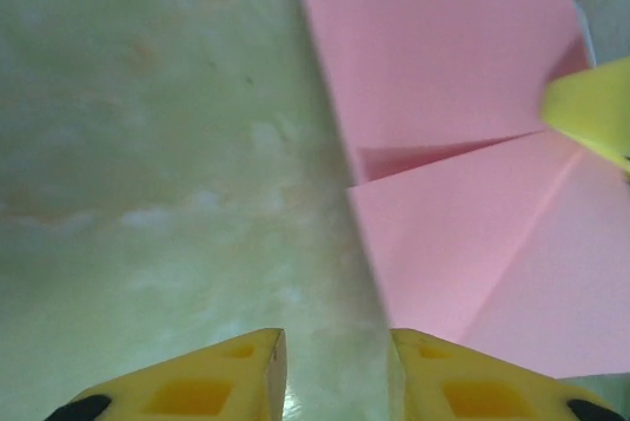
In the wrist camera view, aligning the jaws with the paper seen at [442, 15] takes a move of 4.0 centimetres right and 4.0 centimetres up.
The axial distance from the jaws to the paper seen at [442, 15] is 12.0 centimetres.
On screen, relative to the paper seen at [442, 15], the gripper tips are lower.
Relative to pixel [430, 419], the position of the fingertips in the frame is higher.
